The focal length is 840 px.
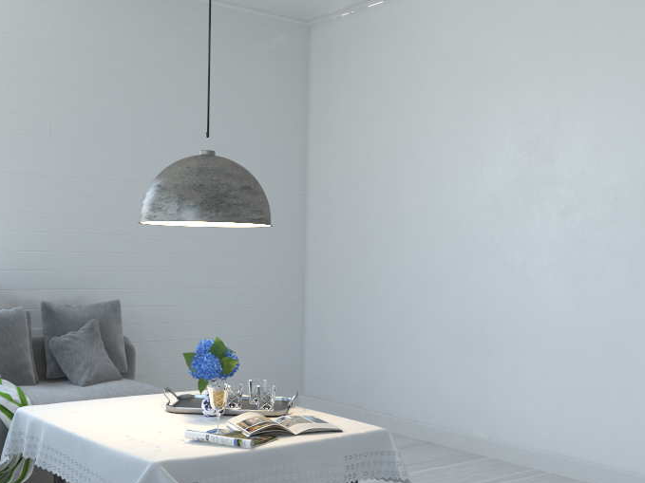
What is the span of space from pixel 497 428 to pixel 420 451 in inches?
23.9

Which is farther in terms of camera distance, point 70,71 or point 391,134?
point 391,134

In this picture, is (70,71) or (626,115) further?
(70,71)

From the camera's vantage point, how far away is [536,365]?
5.91m

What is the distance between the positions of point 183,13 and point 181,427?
466 cm

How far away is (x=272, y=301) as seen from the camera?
7841mm

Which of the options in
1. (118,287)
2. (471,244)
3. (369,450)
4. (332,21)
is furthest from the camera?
(332,21)

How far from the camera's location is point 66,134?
6.63 metres

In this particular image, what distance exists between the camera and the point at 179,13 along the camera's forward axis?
726cm

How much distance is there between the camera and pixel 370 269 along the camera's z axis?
7304mm

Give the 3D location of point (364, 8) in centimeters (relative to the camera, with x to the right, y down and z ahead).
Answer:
(36, -204, 748)

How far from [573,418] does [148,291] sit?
11.6 ft

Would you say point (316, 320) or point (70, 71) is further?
point (316, 320)

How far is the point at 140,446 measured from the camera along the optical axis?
3.20 metres

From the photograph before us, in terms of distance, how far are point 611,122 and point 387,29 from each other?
240cm

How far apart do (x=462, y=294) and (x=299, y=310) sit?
2045 millimetres

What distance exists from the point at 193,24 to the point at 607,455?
15.8 feet

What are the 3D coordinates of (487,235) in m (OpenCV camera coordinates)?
(1.23, -0.04, 6.30)

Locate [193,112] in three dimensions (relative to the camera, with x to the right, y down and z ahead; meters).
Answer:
(-1.12, -1.12, 7.34)

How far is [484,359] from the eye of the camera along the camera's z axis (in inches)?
247

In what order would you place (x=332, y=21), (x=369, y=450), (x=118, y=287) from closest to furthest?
(x=369, y=450)
(x=118, y=287)
(x=332, y=21)

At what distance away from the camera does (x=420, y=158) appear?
6.88m

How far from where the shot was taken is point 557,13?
589cm
